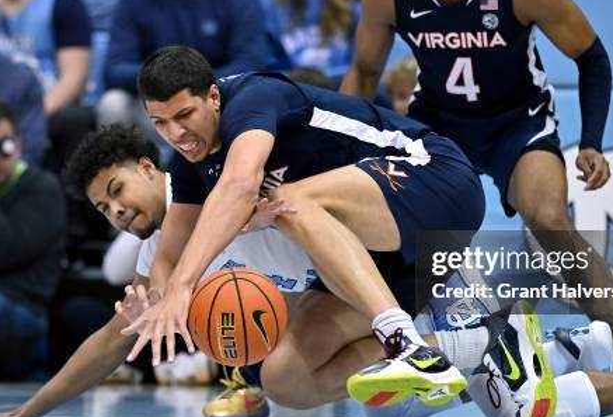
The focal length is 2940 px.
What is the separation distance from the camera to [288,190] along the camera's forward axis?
10258 millimetres

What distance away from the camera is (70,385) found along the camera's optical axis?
435 inches

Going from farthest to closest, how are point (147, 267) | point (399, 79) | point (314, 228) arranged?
1. point (399, 79)
2. point (147, 267)
3. point (314, 228)

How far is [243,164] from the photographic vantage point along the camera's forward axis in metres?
9.76

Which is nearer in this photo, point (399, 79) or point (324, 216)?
point (324, 216)

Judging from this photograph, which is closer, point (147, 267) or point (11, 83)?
point (147, 267)

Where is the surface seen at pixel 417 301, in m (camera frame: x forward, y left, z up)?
(11.26, -0.42, -0.35)

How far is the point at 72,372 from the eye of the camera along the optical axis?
36.2ft

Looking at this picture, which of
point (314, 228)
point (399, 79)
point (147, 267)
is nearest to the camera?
point (314, 228)

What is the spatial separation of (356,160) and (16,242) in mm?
6650

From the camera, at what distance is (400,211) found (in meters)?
10.7

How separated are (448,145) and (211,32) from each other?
7.70 m

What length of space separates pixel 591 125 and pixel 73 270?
704 cm

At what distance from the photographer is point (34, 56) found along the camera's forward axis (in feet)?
66.9

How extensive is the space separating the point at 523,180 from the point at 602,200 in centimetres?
244

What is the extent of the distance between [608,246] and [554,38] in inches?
94.7

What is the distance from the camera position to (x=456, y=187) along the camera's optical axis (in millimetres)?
11104

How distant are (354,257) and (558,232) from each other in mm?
2256

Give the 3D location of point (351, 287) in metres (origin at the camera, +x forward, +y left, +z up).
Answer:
(9.79, -0.15, -0.26)

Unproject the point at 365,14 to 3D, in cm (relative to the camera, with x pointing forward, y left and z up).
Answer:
(1286, -26, 85)

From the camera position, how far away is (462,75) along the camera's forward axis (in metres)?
12.6

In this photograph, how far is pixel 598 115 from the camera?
1224 centimetres

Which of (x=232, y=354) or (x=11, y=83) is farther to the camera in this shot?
(x=11, y=83)
